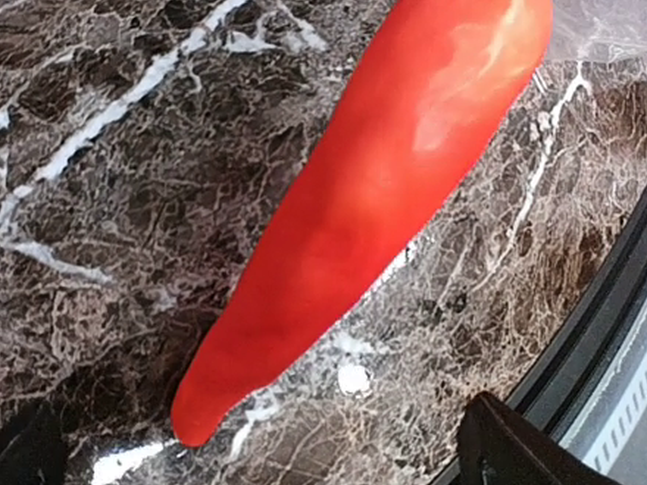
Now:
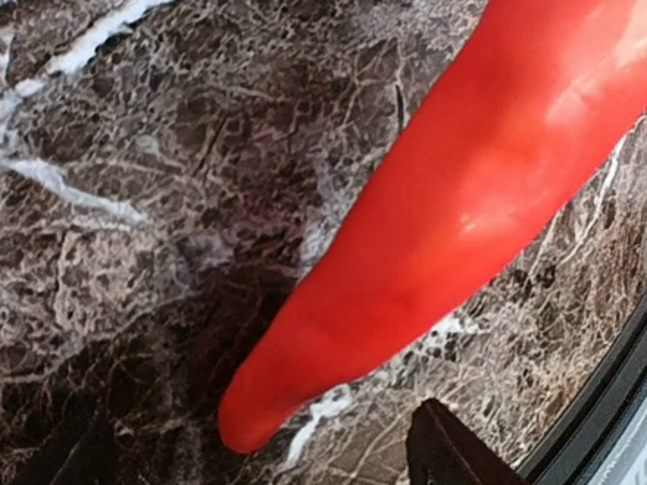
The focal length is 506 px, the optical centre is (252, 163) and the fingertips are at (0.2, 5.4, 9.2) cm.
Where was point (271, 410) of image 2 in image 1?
[204, 413]
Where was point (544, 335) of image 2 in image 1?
[460, 352]
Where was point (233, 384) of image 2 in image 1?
[177, 394]
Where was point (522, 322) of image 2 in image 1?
[435, 342]
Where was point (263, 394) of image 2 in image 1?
[196, 399]
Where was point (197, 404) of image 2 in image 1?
[157, 411]
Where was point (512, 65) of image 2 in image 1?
[338, 162]
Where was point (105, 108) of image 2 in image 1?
[77, 202]
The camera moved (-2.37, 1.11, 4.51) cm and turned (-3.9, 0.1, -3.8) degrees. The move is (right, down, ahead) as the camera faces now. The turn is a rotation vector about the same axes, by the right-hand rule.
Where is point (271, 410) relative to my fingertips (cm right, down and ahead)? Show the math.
Same point in image 1: (204, 413)
Lens distortion: too large to triangulate
Depth by eye ≈ 10.0 cm
Right of the camera ≈ 0.4 cm
Down from the camera ≈ 5.3 cm
From the fingertips = (right, down, depth) - fingertips = (0.4, 5.3, 10.0) - (0.2, 5.4, 9.2) = (0.2, -0.1, 0.8) cm
Between the fingers? maybe
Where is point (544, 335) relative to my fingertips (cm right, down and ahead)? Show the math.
Same point in image 1: (460, 352)
Lens distortion: too large to triangulate
Depth by eye ≈ 16.0 cm
Right of the camera ≈ 11.0 cm
Down from the camera ≈ 6.4 cm
From the fingertips = (right, down, depth) - fingertips = (11.0, 6.4, 16.0) - (0.2, 5.4, 9.2) = (10.8, 1.0, 6.8) cm
Between the fingers? no
